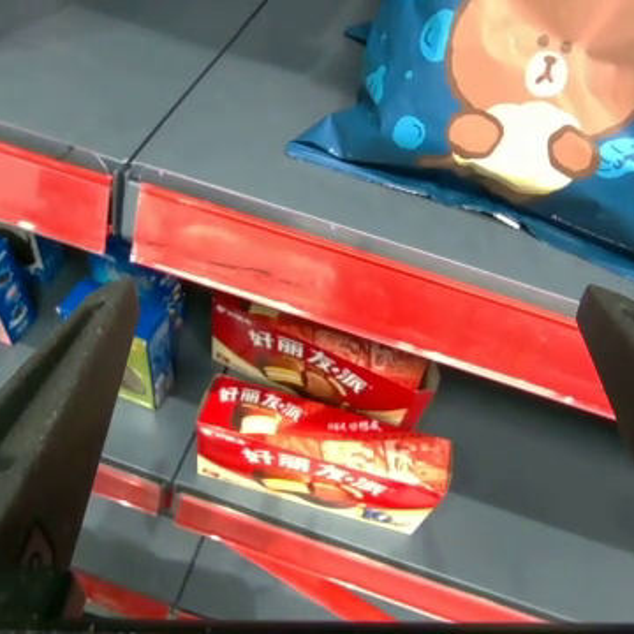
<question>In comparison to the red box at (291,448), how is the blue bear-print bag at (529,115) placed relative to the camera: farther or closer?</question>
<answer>Closer</answer>
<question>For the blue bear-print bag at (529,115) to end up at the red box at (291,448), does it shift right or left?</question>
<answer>Left</answer>
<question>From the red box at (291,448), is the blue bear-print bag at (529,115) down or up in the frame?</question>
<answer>Up</answer>
